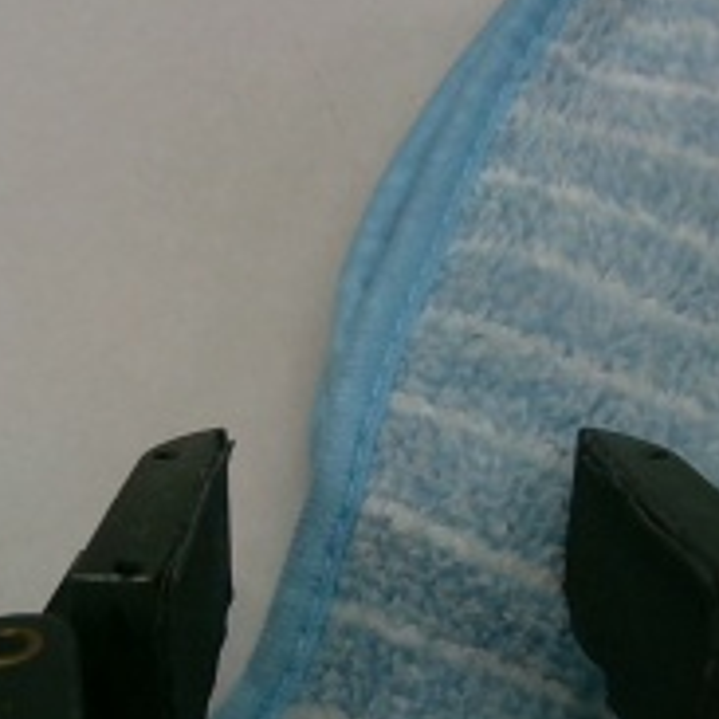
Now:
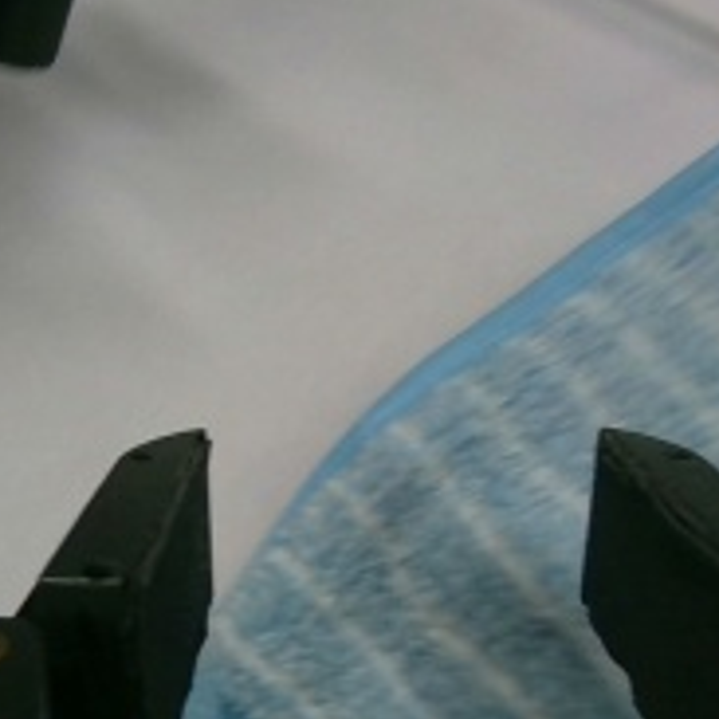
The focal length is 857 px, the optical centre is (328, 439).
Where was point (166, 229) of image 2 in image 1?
out of view
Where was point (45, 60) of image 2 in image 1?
moved
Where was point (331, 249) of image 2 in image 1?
out of view
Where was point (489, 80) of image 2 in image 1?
out of view
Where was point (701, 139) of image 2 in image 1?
out of view
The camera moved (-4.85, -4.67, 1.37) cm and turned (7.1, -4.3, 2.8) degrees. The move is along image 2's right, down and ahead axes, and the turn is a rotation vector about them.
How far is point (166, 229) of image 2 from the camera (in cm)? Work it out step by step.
In image 1: out of view, so can't triangulate
Depth ~ 22.4 cm
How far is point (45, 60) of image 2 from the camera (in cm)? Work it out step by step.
In image 1: it moved, so can't triangulate
Depth ~ 17.4 cm
